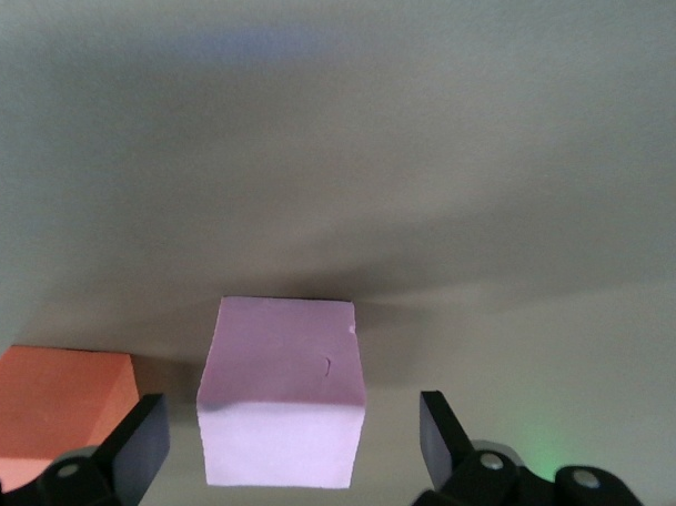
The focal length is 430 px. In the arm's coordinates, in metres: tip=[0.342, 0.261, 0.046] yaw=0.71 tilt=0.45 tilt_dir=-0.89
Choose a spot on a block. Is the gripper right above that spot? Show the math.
Block: at (282, 388)
Where the gripper would land: (295, 397)
Error right in the image ≈ -0.004 m
Error up in the image ≈ 0.009 m
Image right, in the arm's axes = (cos(yaw), sin(yaw)) = (cos(0.71), sin(0.71)) = (0.758, 0.652)
Image up, in the arm's axes = (-sin(yaw), cos(yaw)) = (-0.652, 0.758)
Move = error right × image right + error up × image up = -0.004 × (0.758, 0.652) + 0.009 × (-0.652, 0.758) = (-0.009, 0.004) m
New position = tip + move = (0.342, 0.261) + (-0.009, 0.004) = (0.333, 0.265) m
Distance to move = √((-0.009)² + 0.004²) = 0.010 m
Lined up (within 0.02 m)? 0.010 < 0.02, so yes
